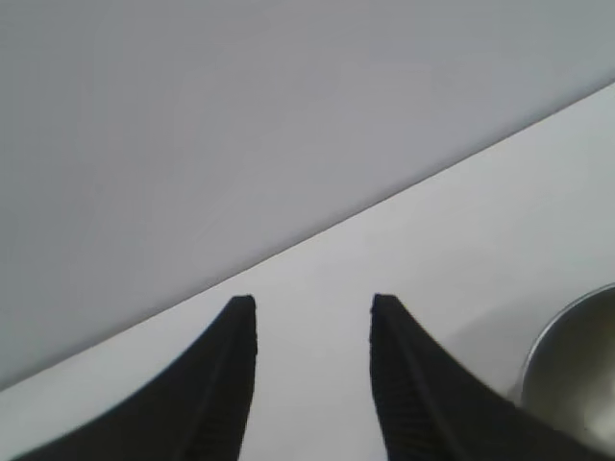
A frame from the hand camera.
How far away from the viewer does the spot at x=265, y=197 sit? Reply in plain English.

From where the picture was taken, the spot at x=265, y=197 is about 43.8 centimeters away.

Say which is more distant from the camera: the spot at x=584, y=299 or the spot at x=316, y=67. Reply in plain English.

Of the two, the spot at x=584, y=299 and the spot at x=316, y=67, the farther is the spot at x=316, y=67.

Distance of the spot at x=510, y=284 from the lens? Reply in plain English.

Along the camera's viewing axis, the spot at x=510, y=284 is 40.3 centimeters out.

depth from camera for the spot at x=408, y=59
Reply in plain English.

Judging by eye, the spot at x=408, y=59 is 42.5 centimeters from the camera.

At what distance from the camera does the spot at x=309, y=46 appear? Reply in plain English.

Along the camera's viewing axis, the spot at x=309, y=46 is 37.0 centimeters out.

